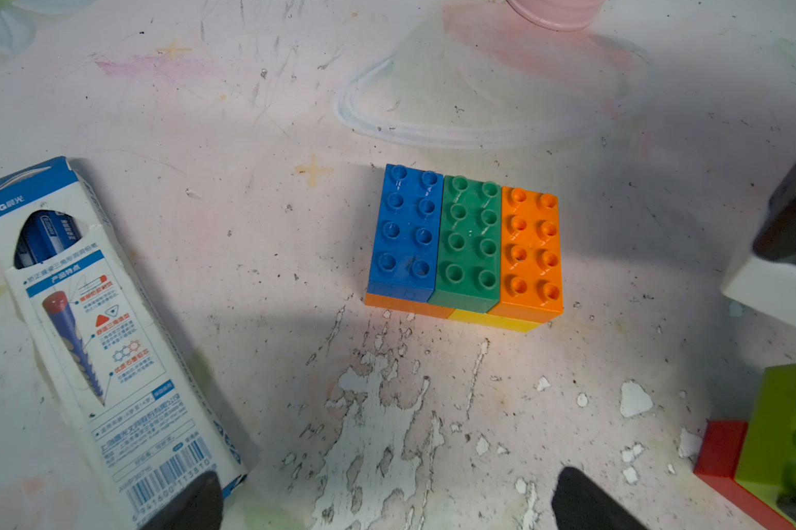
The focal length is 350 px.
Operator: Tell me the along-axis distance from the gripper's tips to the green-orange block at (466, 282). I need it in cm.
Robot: 8.6
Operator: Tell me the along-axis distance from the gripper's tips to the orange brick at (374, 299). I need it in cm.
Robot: 10.1
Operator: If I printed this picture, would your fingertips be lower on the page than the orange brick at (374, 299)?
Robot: yes
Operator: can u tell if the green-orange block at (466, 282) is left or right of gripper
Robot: right
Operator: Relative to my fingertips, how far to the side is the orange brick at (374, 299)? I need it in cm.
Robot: 0.8 to the left
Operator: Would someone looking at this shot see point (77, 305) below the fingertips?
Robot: no
